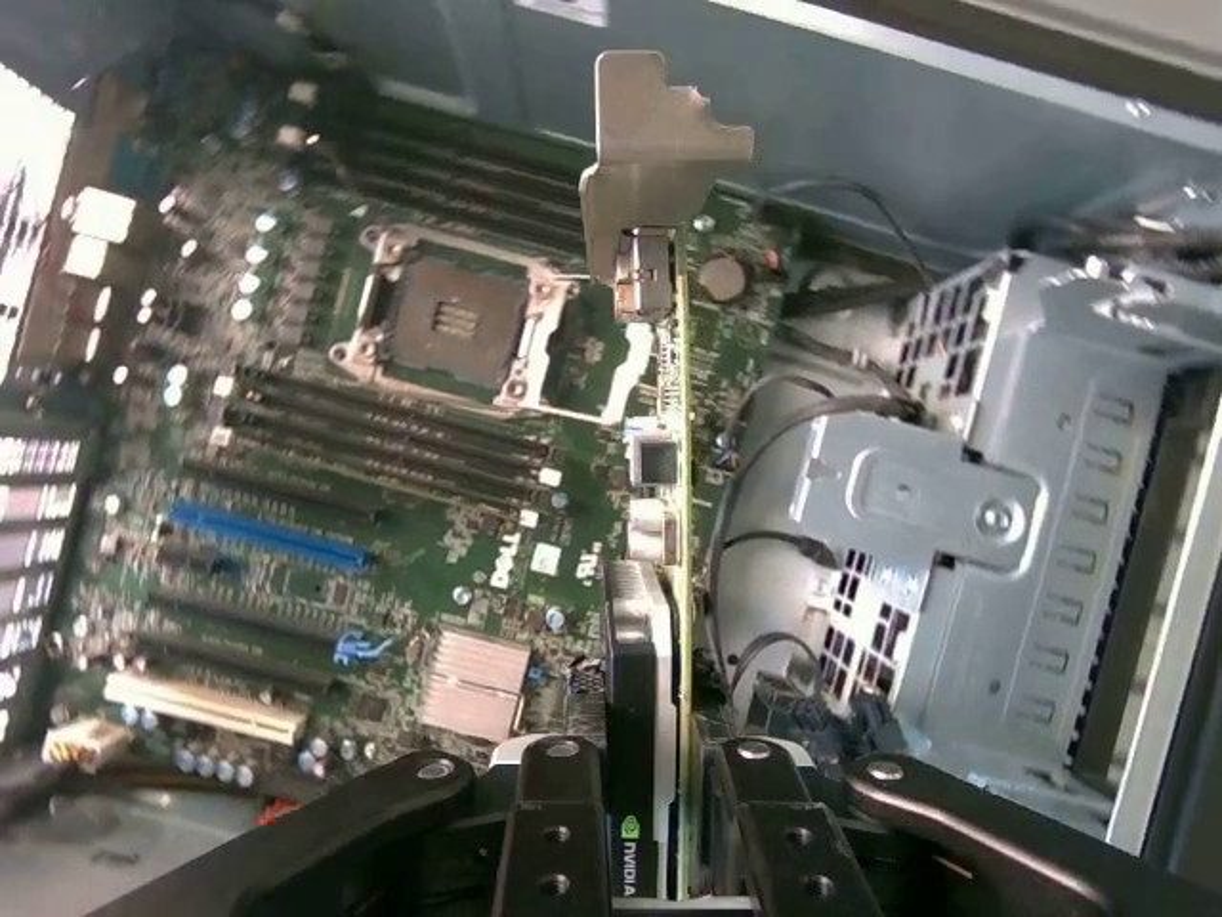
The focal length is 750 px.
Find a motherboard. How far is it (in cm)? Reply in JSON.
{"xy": [371, 482], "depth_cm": 31.5}
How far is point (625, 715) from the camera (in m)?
0.128
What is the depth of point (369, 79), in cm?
33.7
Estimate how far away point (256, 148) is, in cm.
34.1
